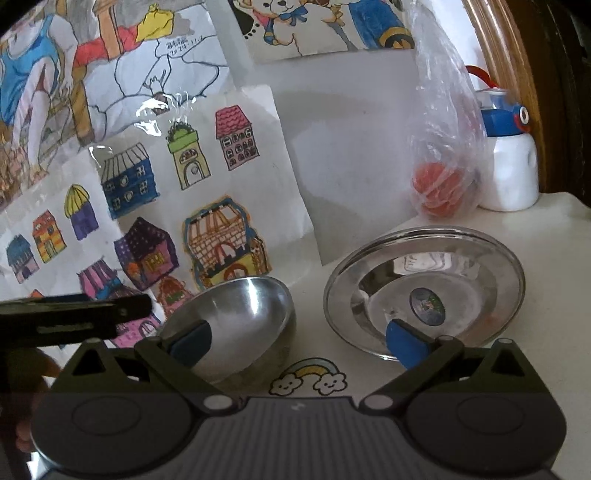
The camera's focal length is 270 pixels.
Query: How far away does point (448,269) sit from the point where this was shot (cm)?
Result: 21.9 centimetres.
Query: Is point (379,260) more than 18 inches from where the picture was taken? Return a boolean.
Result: False
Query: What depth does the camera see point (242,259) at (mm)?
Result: 291 millimetres.
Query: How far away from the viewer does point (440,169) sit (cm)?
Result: 28.6 centimetres.
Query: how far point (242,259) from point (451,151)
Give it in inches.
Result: 10.5 inches.
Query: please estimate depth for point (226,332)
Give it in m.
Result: 0.231 metres.
